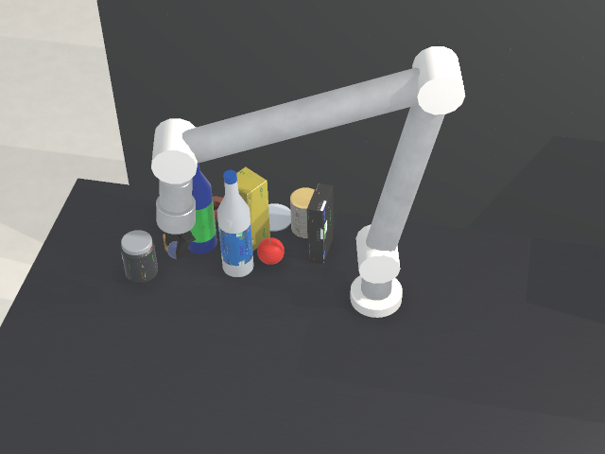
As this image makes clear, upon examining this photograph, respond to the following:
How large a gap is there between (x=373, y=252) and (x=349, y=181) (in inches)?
30.63

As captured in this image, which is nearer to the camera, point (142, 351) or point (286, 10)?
point (142, 351)

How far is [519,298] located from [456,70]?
706 millimetres

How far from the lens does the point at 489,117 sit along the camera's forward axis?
297.0 centimetres

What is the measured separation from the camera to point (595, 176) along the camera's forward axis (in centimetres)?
303.4

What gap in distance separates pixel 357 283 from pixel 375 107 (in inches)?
22.66

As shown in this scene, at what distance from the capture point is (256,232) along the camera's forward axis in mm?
2737

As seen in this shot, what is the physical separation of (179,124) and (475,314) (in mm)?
838

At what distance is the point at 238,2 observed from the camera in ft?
9.444

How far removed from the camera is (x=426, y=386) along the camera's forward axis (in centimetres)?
246.3

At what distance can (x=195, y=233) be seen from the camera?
8.906ft

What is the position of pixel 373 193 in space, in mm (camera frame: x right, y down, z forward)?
(207, -98, 3249)

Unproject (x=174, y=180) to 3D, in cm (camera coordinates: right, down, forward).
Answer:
(-26.3, -9.6, 229.5)

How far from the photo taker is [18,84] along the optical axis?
462.5 centimetres

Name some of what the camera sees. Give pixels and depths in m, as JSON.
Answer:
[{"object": "jar", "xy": [139, 256], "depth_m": 2.632}, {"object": "box", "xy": [319, 223], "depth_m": 2.635}]

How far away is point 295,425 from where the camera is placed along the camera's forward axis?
94.37 inches

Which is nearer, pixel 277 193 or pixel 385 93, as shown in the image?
pixel 385 93

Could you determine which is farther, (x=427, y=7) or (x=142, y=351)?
(x=427, y=7)
